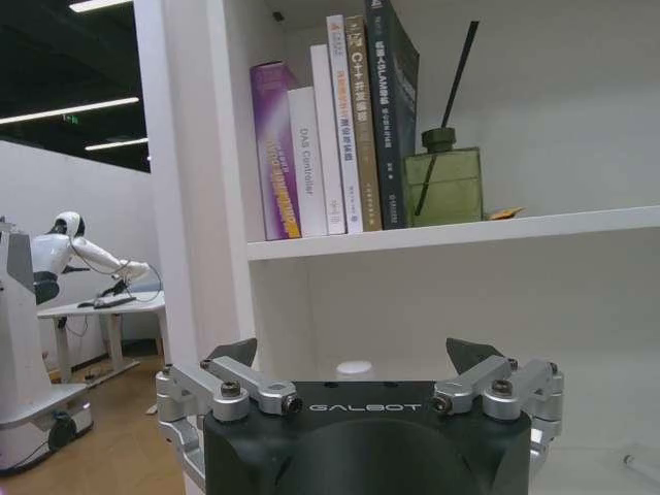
Estimate, in the real 3D scene, the distance from the green reed diffuser at column 441, row 187 to the spot at pixel column 595, row 433.
[A] 8.3 inches
[B] 17.3 inches
Answer: B
is the green reed diffuser at column 441, row 187 further away than 15 inches from cam
[A] Yes
[B] No
Answer: A
does the spot at pixel column 595, row 433 exceed 18 inches in distance from the camera
[A] No
[B] Yes
Answer: B
How far off is the spot at pixel column 57, row 23 from whoever took this picture?
[A] 162.1 inches
[B] 83.5 inches
Answer: A
i need the depth for the spot at pixel column 274, row 318
[A] 18.9 inches
[B] 36.0 inches
[C] 9.9 inches
Answer: A
